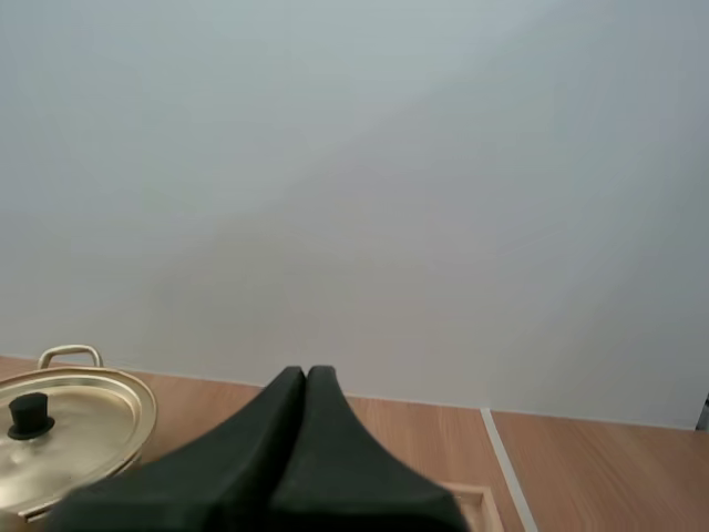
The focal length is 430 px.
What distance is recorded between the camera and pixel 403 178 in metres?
0.445

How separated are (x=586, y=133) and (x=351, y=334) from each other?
1.062 ft

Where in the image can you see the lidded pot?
(78, 427)

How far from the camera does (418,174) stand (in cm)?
44.2

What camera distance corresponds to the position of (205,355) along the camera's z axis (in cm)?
52.6

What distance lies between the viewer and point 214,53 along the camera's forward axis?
41.4 cm

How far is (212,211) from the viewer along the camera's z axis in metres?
0.468

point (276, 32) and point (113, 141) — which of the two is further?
point (113, 141)

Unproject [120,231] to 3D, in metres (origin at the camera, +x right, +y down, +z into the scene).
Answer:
(-0.268, -0.043, 0.483)

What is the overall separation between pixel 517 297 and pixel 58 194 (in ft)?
1.716

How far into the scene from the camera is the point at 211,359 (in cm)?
52.8

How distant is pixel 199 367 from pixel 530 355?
15.67 inches

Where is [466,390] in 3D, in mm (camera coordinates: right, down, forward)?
(132, 147, 521)

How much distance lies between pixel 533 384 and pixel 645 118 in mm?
308

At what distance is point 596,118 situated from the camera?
414mm

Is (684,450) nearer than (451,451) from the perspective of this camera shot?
No

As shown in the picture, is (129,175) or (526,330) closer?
(129,175)

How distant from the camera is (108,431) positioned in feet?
1.091
